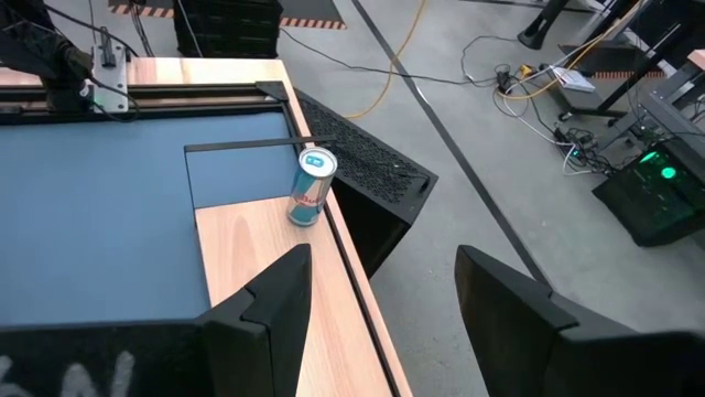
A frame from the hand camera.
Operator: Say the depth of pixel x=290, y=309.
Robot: 73 millimetres
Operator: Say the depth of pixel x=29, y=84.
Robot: 606 millimetres
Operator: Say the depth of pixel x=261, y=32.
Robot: 1918 millimetres
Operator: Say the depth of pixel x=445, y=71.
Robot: 2720 millimetres
